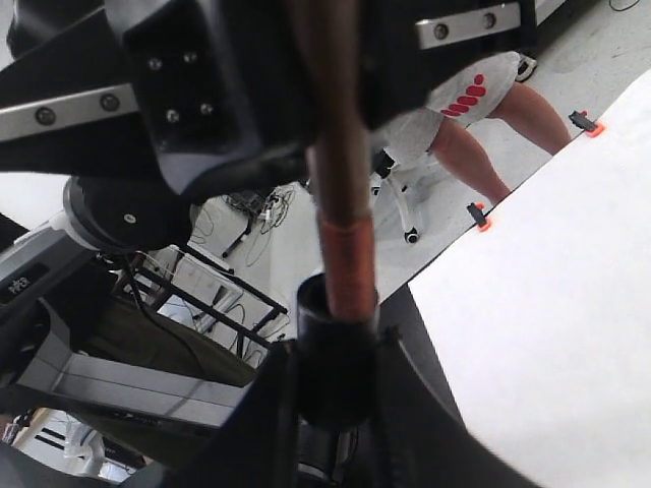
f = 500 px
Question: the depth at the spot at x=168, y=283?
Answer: 241.1 cm

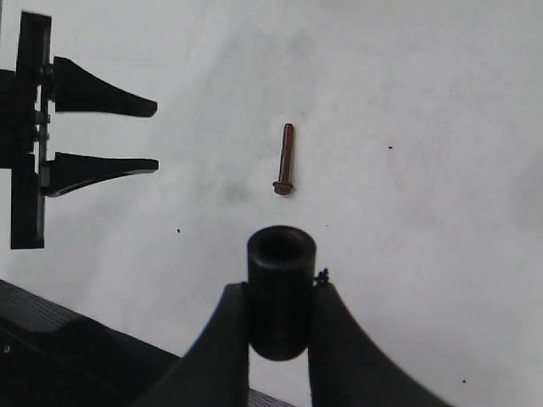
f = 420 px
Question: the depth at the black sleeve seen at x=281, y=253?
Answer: 11.1 cm

